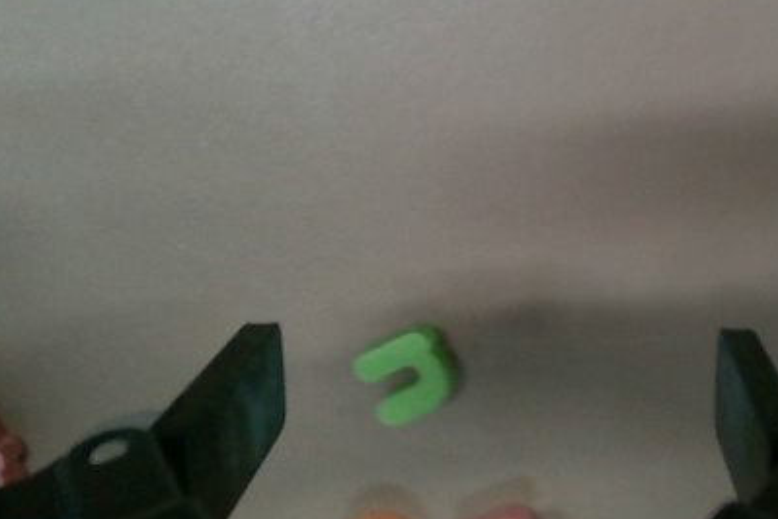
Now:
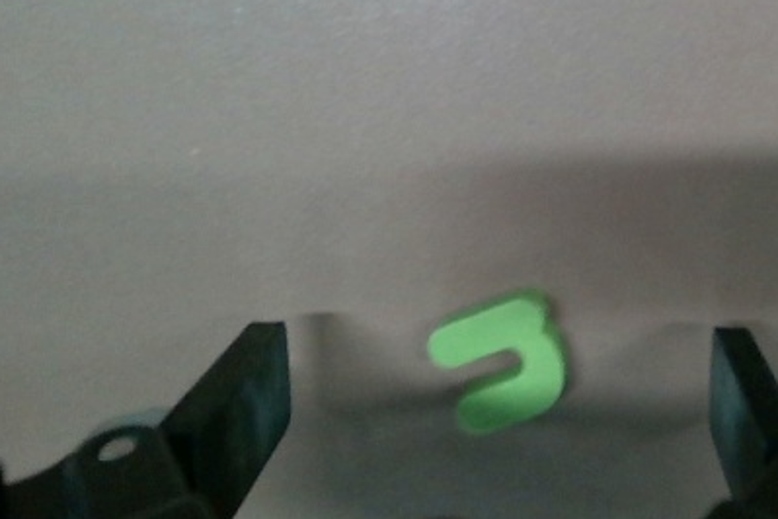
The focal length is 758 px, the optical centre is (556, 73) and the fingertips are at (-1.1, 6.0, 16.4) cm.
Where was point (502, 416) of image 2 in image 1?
[410, 411]
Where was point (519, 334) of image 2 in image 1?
[417, 357]
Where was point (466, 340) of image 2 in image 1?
[381, 362]
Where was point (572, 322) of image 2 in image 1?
[457, 345]
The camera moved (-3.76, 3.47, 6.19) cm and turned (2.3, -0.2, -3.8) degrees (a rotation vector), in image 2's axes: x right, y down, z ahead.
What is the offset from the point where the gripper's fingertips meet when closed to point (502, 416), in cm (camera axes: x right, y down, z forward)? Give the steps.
Match in image 1: (410, 411)
Lens distortion: small
With the camera's turn undone = (410, 411) rotated by (-2.3, 0.2, 3.8) degrees = (387, 437)
Shift in x = 387 - 502 = -115 px
Pixels from centre = 387 - 556 = -169 px
Depth = (focal length · move right - pixels from centre · move ahead) / shift = (758 · (-3.76) - (-169) · 6.19) / (-115) = (-2850.08 - (-1046.11)) / (-115) = -1803.97 / (-115) = 15.7 cm
Right of the camera = (x - centre x) · depth / focal length = (502 - 556) · 15.7 / 758 = -1.1 cm
Down from the camera = (y - centre y) · depth / focal length = (416 - 73) · 15.7 / 758 = 7.1 cm
Offset = (right, down, depth) - fingertips = (-1.1, 7.1, 15.7) - (-1.1, 6.0, 16.4) = (0.0, 1.1, -0.7) cm
Between the fingers? maybe
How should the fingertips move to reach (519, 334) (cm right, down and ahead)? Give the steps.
Match in image 1: (417, 357)
Lens distortion: small
With the camera's turn undone = (417, 357) rotated by (-2.3, 0.2, 3.8) degrees = (398, 382)
Shift in x = 398 - 519 = -121 px
Pixels from centre = 398 - 556 = -158 px
Depth = (focal length · move right - pixels from centre · move ahead) / shift = (758 · (-3.76) - (-158) · 6.19) / (-121) = (-2850.08 - (-978.02)) / (-121) = -1872.06 / (-121) = 15.5 cm
Right of the camera = (x - centre x) · depth / focal length = (519 - 556) · 15.5 / 758 = -0.8 cm
Down from the camera = (y - centre y) · depth / focal length = (334 - 73) · 15.5 / 758 = 5.3 cm
Offset = (right, down, depth) - fingertips = (-0.8, 5.3, 15.5) - (-1.1, 6.0, 16.4) = (0.3, -0.7, -0.9) cm
Between the fingers? yes
